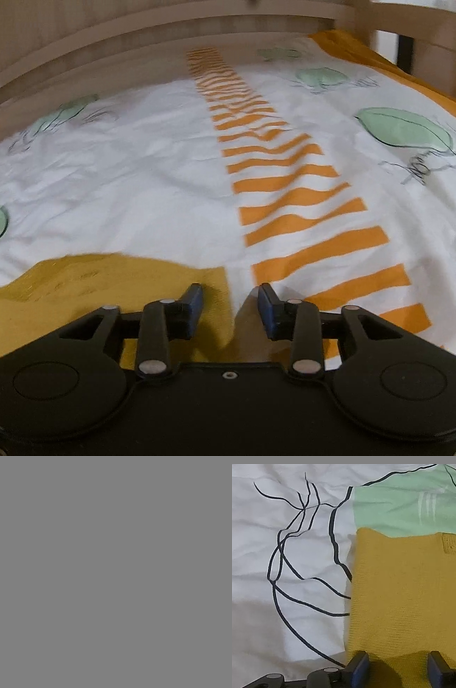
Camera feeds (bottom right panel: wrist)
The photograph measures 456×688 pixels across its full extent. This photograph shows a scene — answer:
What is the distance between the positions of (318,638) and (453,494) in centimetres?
23.6

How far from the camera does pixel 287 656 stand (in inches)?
5.79

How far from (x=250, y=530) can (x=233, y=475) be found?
11.6 cm

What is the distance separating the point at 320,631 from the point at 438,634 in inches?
2.95

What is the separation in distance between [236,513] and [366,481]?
0.483 ft

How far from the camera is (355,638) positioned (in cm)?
15.4

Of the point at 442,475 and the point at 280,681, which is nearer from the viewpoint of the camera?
the point at 280,681

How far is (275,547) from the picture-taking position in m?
0.207

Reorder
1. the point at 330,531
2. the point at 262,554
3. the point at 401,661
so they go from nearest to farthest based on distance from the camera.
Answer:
the point at 401,661 < the point at 262,554 < the point at 330,531

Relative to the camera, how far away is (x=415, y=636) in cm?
15.4

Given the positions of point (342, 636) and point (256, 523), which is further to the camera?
point (256, 523)

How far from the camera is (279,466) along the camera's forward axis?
302mm

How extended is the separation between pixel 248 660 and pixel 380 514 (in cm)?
17.4

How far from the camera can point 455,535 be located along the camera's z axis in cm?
22.7

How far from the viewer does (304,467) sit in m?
0.303

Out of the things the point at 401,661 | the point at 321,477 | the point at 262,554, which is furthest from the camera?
the point at 321,477

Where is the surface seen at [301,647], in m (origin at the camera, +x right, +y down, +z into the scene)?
(-0.026, 0.042, 0.152)

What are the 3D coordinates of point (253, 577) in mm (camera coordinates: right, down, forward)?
(-67, 1, 184)

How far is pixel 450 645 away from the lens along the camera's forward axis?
0.490 feet

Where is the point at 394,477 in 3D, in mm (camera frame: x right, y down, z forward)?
(56, -119, 295)

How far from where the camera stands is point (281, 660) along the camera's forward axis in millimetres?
145

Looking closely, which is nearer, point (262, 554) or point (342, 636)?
point (342, 636)

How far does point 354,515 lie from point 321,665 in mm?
148
